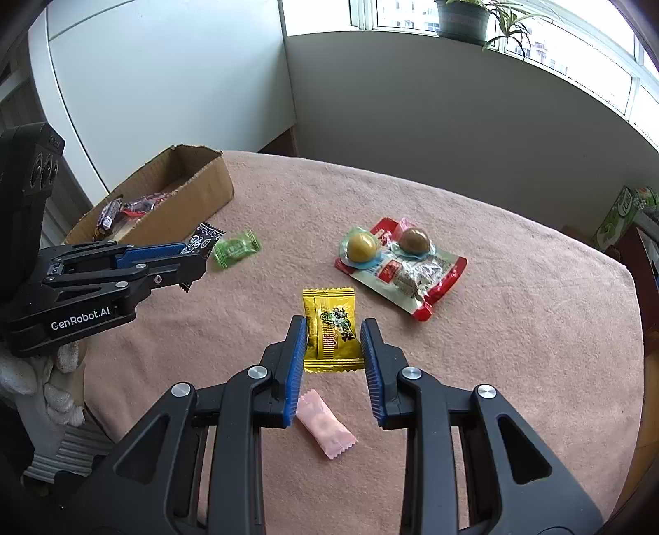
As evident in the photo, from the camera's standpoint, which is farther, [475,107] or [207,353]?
[475,107]

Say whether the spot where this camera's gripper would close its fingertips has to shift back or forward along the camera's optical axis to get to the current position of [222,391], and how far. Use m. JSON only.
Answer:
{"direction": "back", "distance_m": 0.059}

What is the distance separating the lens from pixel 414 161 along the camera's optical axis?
2.300 feet

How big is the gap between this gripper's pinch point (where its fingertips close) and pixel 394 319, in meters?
0.081

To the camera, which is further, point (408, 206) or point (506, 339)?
point (408, 206)

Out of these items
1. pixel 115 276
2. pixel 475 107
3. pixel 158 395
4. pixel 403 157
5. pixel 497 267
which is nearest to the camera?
pixel 115 276

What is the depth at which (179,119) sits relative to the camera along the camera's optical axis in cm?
39.9

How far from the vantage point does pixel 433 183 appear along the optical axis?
0.728 m

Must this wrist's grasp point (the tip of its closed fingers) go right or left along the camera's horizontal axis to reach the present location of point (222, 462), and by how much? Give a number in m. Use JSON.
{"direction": "left", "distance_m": 0.026}

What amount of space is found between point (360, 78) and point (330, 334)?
708mm

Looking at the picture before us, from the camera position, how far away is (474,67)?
0.408 m

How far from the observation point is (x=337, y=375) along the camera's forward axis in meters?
0.167

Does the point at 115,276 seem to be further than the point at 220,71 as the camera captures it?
No

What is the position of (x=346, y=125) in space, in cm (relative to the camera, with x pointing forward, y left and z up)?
(70.8, -4.9, 41.4)

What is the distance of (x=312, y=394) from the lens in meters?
0.158

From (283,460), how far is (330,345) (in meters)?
0.102

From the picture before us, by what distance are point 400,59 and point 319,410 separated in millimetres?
724

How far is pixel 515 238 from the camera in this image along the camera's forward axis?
23.1 centimetres

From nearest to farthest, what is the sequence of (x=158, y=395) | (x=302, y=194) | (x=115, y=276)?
(x=115, y=276) → (x=158, y=395) → (x=302, y=194)

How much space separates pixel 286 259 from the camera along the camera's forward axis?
9.42 inches

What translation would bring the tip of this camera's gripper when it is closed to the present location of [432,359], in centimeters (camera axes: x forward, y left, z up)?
(3.9, -7.5, -3.8)

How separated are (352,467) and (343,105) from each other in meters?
0.802

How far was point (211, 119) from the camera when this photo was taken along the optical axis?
47.6 centimetres

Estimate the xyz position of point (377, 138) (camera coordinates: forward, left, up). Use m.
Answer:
(0.697, -0.143, 0.366)

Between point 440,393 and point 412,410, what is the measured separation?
1.1 centimetres

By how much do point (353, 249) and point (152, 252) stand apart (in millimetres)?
164

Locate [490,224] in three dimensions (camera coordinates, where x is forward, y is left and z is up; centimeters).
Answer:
(24.7, -18.3, 4.0)
